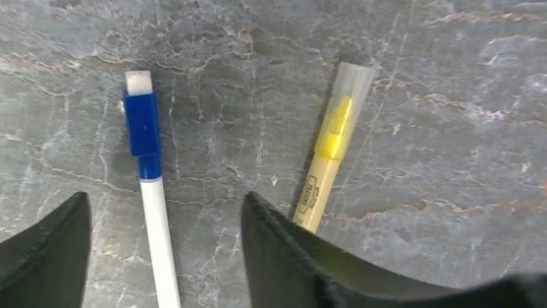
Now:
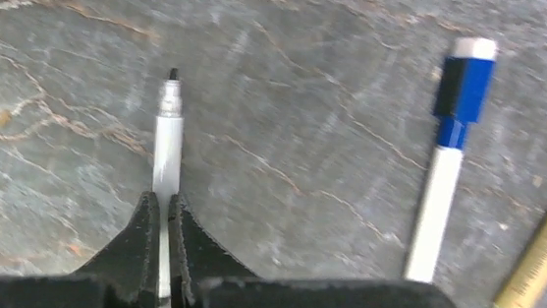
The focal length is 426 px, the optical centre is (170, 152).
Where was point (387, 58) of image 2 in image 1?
[61, 105]
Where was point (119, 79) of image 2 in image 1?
out of view
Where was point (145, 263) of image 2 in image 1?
on the gripper
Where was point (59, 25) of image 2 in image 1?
out of view
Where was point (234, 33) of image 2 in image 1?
out of view
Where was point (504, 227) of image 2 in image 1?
hidden
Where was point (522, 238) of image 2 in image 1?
hidden
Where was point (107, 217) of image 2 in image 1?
out of view
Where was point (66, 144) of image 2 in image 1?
out of view
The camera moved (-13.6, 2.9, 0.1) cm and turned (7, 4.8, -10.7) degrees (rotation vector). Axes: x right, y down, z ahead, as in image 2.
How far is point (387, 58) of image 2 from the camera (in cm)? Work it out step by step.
In image 1: (61, 105)
Lens distortion: small
Without the rotation = (61, 105) rotated by (-7, -4.8, 10.7) degrees = (29, 133)
Parallax in x = 29 - 387 = -358 px
Pixels from centre = 29 - 170 = -141 px
Depth = (focal length * move right - pixels from centre * move ahead) / parallax = (426 * (-13.6) - (-141) * 0.1) / (-358) = (-5793.6 - (-14.1)) / (-358) = -5779.5 / (-358) = 16.1 cm
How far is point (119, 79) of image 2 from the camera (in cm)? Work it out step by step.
In image 1: out of view, so can't triangulate
Depth by eye: about 14.9 cm
